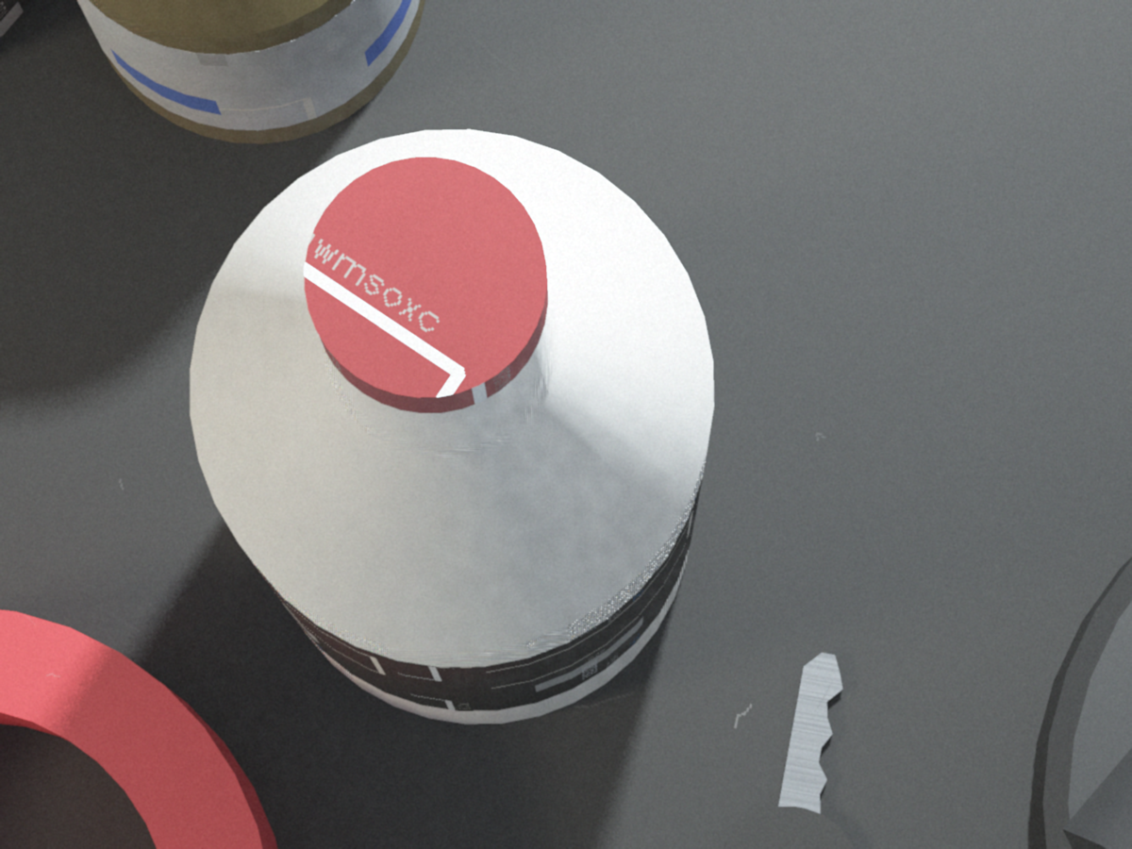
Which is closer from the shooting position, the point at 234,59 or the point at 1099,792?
the point at 1099,792

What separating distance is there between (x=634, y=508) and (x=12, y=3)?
238 mm

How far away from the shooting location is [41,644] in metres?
0.899

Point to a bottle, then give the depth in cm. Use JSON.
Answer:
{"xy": [458, 420], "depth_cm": 67.9}

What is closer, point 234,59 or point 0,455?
point 234,59

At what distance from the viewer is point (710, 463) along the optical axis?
0.950 metres

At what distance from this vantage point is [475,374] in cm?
64.9

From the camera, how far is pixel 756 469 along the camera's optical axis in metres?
0.950

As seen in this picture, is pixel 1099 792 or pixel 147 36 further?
pixel 147 36

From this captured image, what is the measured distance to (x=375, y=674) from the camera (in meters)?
0.857

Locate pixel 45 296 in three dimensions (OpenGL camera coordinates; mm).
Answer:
(-94, 23, -955)

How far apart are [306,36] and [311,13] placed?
0.015 m

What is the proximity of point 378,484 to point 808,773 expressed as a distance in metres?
0.236

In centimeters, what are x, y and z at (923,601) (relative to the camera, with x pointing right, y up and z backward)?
(6.4, -3.2, -94.7)

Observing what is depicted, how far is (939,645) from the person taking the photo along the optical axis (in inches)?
37.26

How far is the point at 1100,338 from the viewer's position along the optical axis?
0.952 metres

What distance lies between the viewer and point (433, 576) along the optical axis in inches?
29.17
